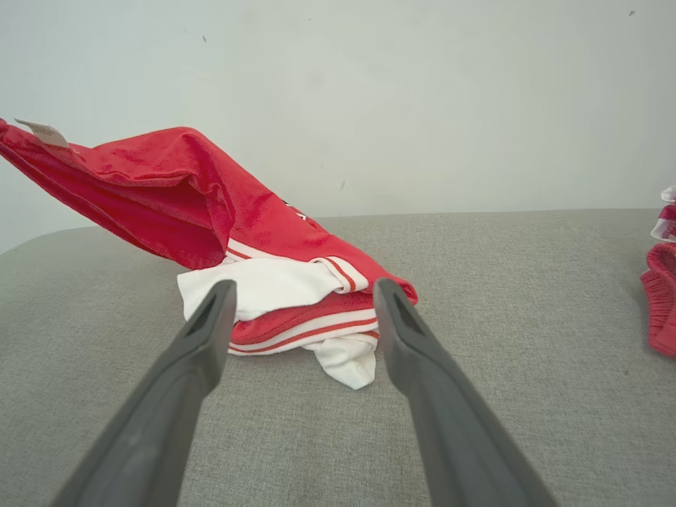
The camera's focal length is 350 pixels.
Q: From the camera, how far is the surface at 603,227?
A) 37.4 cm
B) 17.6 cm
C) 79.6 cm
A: A
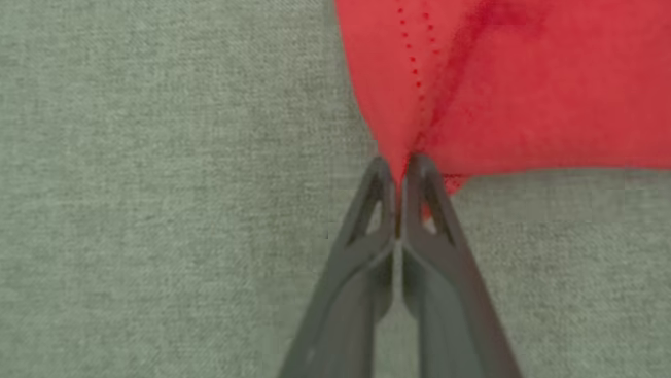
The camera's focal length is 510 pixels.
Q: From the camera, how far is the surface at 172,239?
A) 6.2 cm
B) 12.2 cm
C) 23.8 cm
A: B
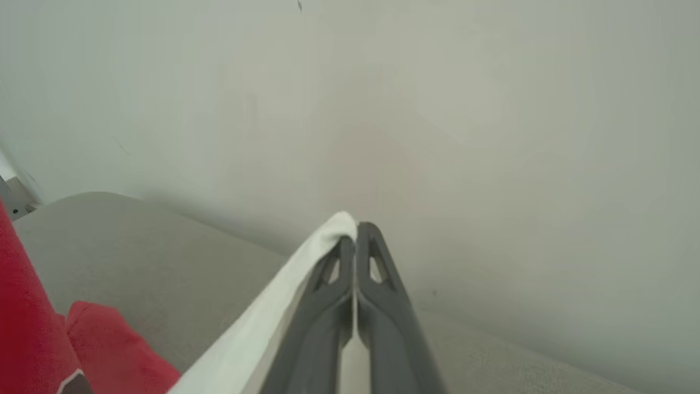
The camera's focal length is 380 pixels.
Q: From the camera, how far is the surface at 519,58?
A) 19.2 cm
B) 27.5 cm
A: B
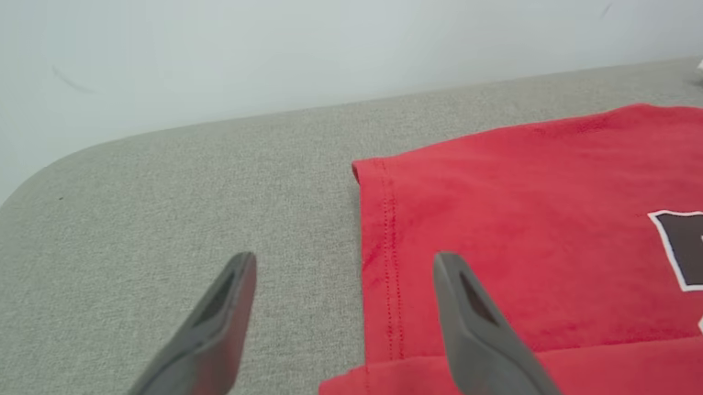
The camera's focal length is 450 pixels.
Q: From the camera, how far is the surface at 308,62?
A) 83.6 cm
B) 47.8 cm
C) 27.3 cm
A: B
